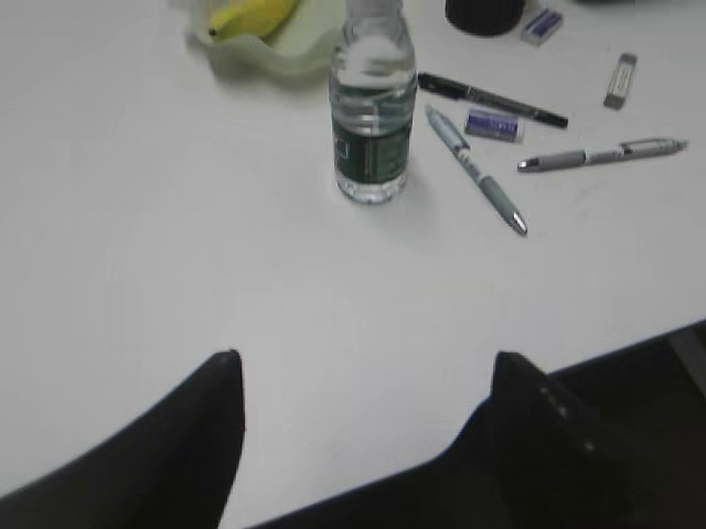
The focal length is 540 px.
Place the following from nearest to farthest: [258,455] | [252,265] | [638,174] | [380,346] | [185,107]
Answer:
[258,455] → [380,346] → [252,265] → [638,174] → [185,107]

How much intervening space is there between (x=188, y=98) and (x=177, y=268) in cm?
17.9

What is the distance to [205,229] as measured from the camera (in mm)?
419

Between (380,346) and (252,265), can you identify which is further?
(252,265)

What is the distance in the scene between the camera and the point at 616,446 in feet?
0.264

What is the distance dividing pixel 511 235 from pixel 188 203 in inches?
10.00

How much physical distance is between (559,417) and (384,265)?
31.4cm

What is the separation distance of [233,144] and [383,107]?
0.550ft

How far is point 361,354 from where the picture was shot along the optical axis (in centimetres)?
36.5

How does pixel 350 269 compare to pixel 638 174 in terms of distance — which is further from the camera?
pixel 638 174

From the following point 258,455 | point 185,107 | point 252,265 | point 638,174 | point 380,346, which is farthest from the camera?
point 185,107

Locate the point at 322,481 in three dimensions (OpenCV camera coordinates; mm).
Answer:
(-18, 140, 323)

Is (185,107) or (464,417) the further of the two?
(185,107)

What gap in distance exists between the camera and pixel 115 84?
0.505 metres

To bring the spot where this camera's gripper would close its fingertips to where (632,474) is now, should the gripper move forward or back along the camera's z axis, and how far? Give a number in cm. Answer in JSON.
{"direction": "back", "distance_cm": 4.7}

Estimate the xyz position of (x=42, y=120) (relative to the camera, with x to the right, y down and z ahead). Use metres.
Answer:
(-0.273, -0.109, 0.481)

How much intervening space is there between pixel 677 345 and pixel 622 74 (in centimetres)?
24.9

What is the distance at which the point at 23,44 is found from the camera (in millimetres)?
536

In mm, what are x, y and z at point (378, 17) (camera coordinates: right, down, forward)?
(14, -129, 309)

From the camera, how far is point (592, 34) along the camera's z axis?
539 millimetres

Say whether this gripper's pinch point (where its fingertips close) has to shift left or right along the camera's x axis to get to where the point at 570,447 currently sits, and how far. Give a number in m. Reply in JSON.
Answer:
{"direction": "right", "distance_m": 0.030}

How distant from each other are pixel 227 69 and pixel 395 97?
23.3cm

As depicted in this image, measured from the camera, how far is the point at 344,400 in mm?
348

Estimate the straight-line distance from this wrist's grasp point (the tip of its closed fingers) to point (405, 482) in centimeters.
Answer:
23.1

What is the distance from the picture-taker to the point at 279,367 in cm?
36.0

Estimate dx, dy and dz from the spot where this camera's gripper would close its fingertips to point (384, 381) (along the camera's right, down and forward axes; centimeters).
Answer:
(1.8, 5.8, 23.4)

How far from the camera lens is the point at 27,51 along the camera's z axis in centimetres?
53.0
